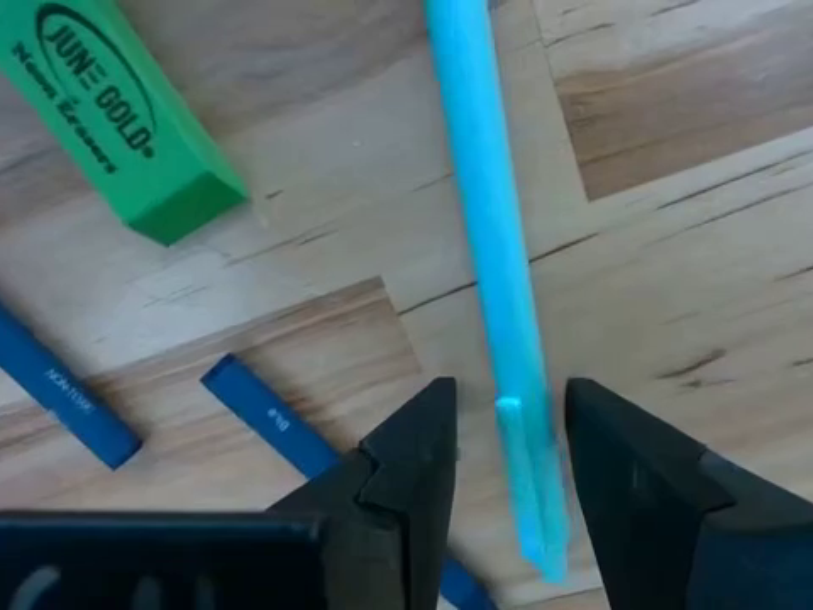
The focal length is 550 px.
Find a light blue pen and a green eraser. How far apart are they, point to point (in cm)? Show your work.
Light blue pen: at (493, 255), depth ≈ 9.3 cm
Green eraser: at (95, 110), depth ≈ 8.7 cm
Difference in the image plane ≈ 6.8 cm
Depth difference = 9.3 − 8.7 = 0.6 cm
Total distance = √(difference in the image plane² + depth difference²) = √(6.8² + 0.6²) = 6.8 cm
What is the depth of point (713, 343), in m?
0.101
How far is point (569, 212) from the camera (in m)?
0.094
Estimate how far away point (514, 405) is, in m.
0.103
